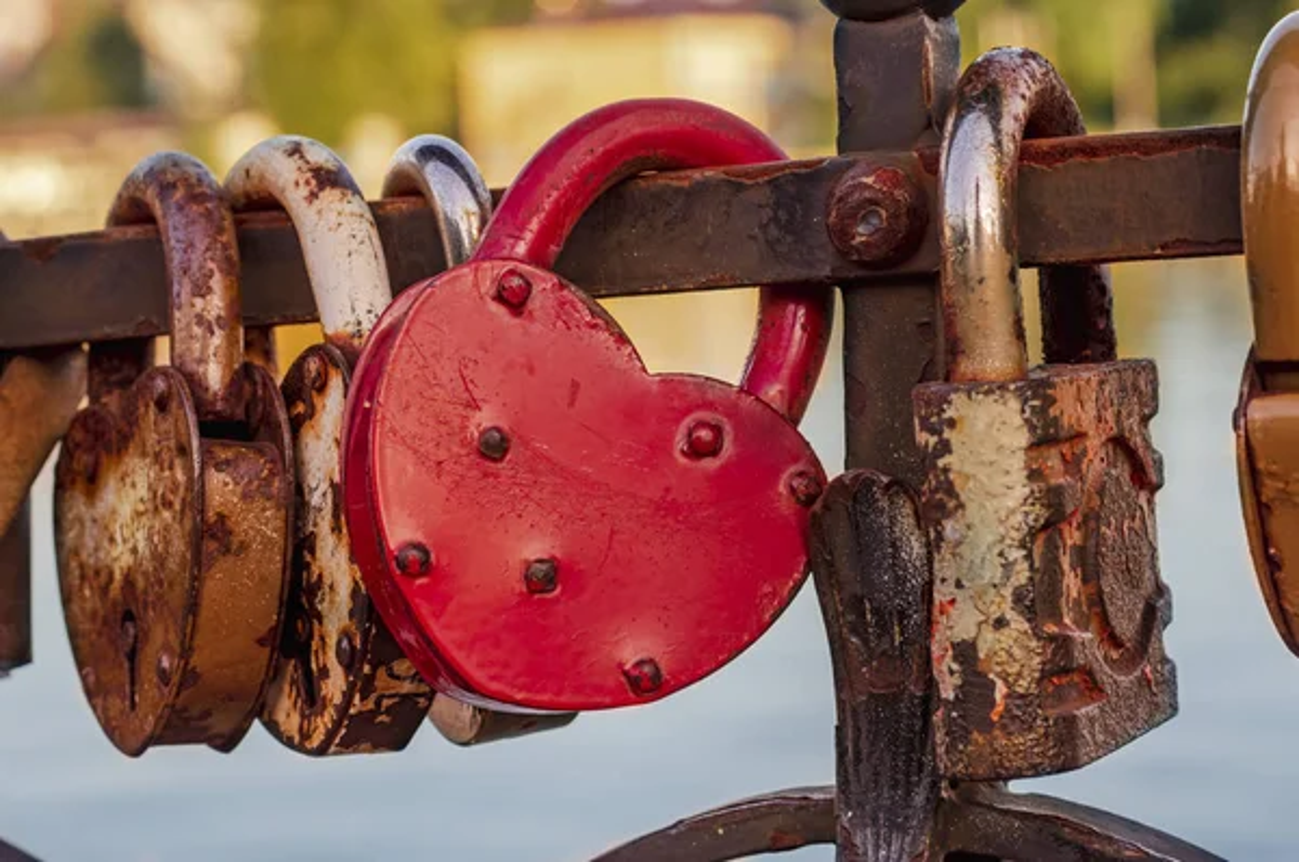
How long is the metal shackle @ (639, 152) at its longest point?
~52 millimeters
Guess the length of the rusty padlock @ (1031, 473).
~100 millimeters
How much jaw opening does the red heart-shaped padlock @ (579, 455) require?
~69 millimeters
